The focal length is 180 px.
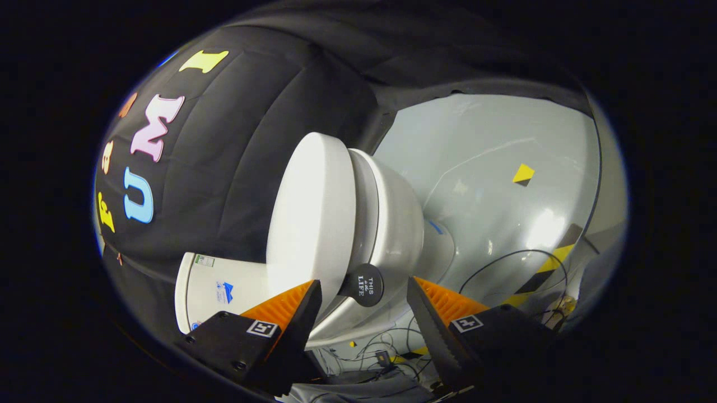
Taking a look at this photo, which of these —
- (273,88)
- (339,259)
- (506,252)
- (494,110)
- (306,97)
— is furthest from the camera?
(306,97)

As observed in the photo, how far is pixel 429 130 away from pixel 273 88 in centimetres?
66.8

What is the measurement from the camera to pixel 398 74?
58.5cm

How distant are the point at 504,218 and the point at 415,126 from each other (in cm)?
48.1

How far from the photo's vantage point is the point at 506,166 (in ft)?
1.169

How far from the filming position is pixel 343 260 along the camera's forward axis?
166 mm

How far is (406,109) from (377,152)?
0.260 m

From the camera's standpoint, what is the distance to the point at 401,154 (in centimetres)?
63.4

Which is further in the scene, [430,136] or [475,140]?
[430,136]

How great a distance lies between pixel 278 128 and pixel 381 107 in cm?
52.7

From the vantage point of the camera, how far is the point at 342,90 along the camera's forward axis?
0.693 meters

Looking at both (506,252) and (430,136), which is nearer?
(506,252)

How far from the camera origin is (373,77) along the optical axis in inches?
26.30

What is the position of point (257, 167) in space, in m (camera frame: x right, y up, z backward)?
(-0.463, 0.209, -0.688)

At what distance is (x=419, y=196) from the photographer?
21.47 inches

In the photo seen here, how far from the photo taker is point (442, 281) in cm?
42.5

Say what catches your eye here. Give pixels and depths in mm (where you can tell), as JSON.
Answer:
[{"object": "seat", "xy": [363, 207]}, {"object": "white cistern", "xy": [216, 289]}, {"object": "bowl", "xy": [400, 224]}, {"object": "black cloth wall", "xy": [234, 145], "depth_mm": 588}, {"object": "glossy grey floor", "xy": [503, 167], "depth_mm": 363}]

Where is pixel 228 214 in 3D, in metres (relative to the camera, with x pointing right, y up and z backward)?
(-0.638, -0.028, -0.702)
